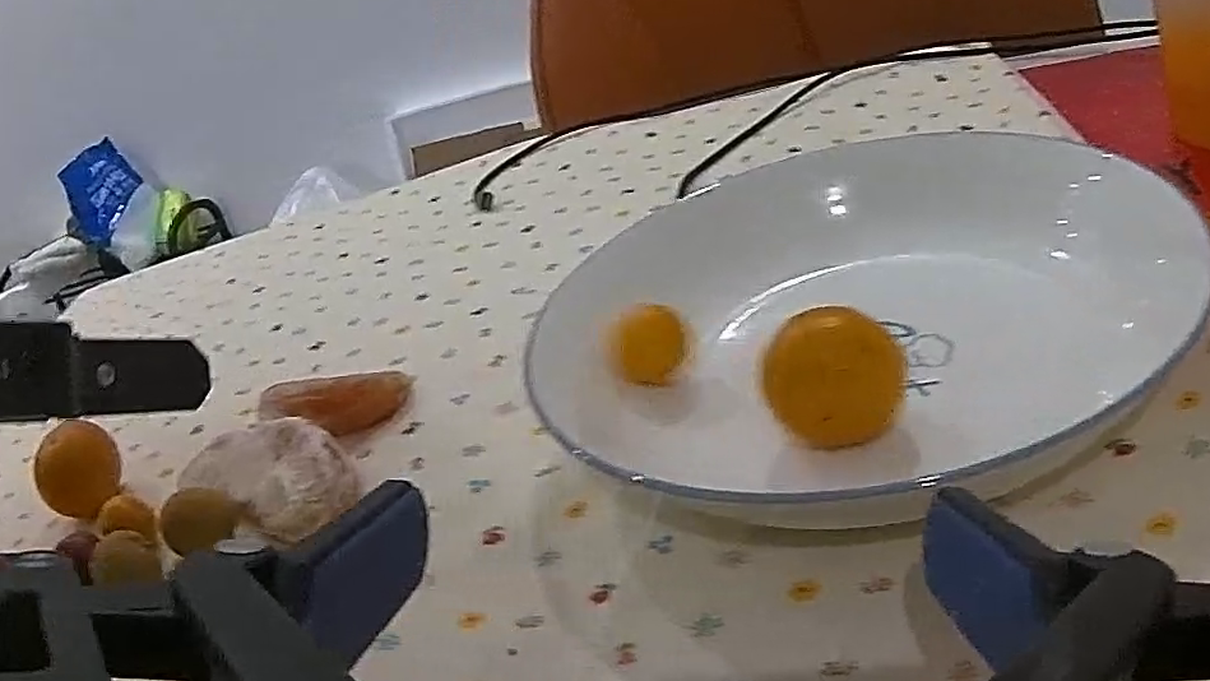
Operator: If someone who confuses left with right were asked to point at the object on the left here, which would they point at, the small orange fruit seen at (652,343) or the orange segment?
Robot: the small orange fruit
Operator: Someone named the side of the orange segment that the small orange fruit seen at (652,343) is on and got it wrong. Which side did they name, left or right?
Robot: left
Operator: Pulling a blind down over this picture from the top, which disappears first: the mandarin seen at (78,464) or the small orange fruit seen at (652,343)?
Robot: the small orange fruit
